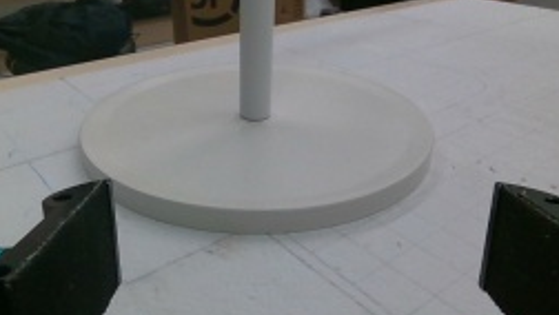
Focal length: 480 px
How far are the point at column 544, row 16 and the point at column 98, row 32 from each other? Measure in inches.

around 36.5 in

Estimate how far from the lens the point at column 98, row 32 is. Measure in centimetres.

around 114.4 cm

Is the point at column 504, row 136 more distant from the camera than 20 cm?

yep

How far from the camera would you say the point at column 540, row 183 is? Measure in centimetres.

around 26.6 cm

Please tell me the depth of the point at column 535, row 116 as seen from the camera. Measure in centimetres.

around 34.9 cm

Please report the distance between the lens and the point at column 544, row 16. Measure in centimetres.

around 65.5 cm

